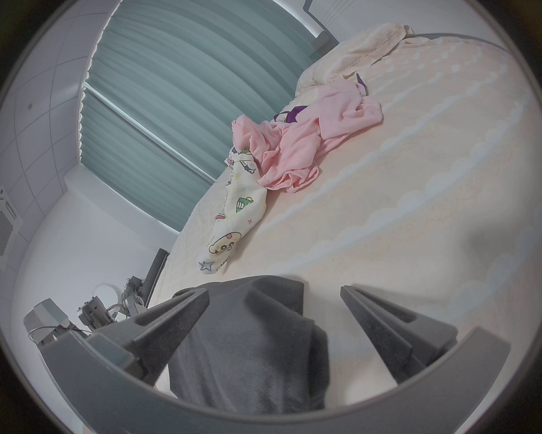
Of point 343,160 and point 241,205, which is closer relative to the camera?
point 343,160

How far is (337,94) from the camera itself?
0.20 metres

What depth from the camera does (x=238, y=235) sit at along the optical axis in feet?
0.75

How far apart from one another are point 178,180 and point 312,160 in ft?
6.75

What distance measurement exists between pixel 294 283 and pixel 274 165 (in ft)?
0.60

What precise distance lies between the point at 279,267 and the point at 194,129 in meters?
1.69

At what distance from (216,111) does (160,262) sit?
2405 mm

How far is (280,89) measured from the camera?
103.5 cm

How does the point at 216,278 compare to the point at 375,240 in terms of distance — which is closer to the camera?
the point at 375,240

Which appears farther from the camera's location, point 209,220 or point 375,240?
point 209,220

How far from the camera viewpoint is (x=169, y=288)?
54.6 cm

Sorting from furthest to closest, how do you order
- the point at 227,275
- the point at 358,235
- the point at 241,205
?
the point at 241,205, the point at 227,275, the point at 358,235

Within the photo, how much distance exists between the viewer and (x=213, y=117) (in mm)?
1208

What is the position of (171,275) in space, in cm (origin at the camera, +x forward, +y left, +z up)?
(64.9, 52.3, -30.4)

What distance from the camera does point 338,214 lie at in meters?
0.14

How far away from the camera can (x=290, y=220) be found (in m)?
0.19

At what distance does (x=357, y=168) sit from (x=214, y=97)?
152.6 cm

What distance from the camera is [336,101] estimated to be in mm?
188

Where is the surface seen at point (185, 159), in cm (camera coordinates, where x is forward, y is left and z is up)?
(152.0, 101.7, 68.4)

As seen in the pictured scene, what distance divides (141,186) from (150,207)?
18.15 inches

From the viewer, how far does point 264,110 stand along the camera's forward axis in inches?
46.12

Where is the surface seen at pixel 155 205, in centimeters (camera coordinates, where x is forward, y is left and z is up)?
(207.0, 194.1, 20.0)

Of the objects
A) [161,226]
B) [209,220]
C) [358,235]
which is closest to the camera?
[358,235]
